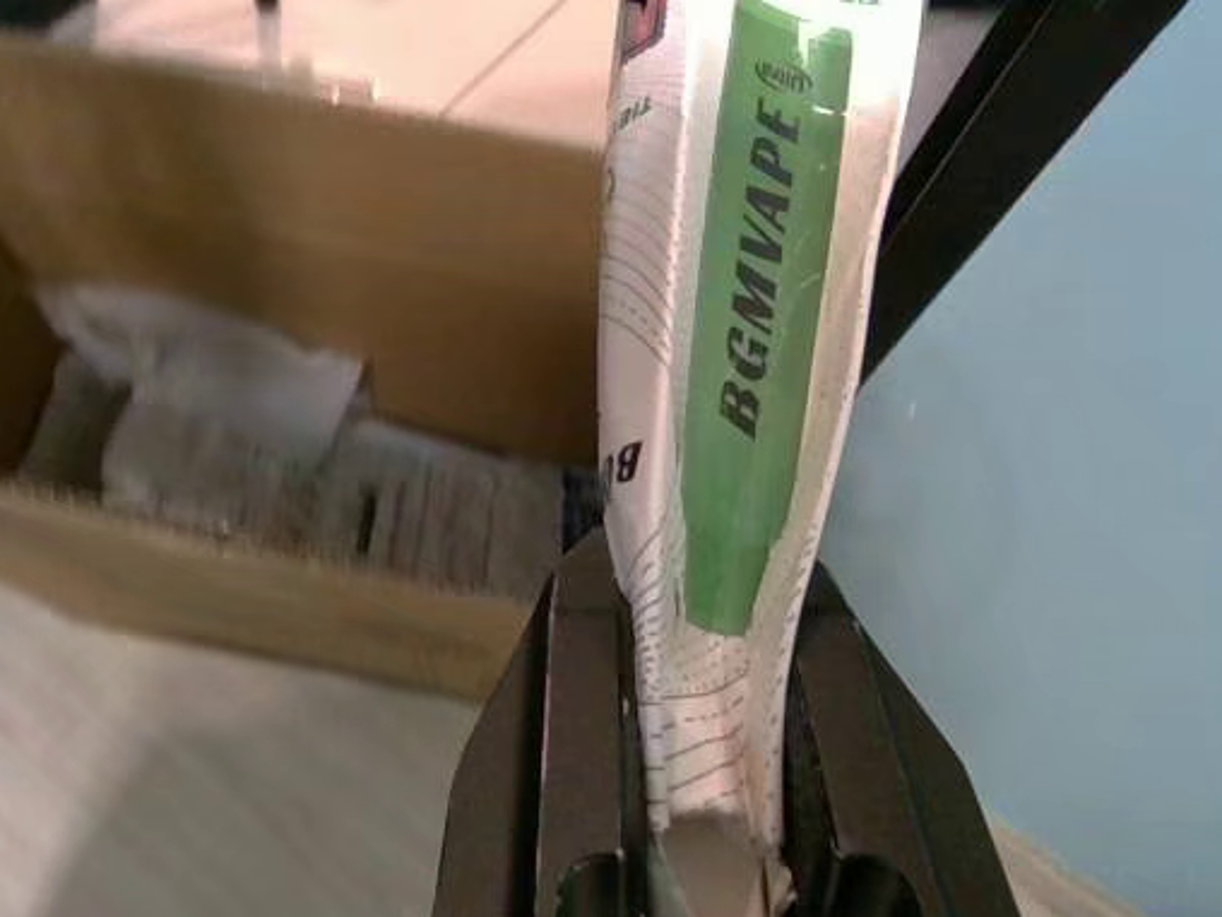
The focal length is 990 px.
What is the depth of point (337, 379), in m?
0.627
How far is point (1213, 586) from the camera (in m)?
0.340
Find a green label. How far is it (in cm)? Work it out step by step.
Pixel: (790, 63)
Opposite edges: (715, 632), (794, 19)
Apparent size = sqrt((794 - 715)**2 + (632 - 19)**2) = 618 px
Actual size ~ 4.6 cm
Depth = focal length * actual size / apparent size = 990 * 4.6 / 618 = 7.4 cm
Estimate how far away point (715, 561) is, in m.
0.071
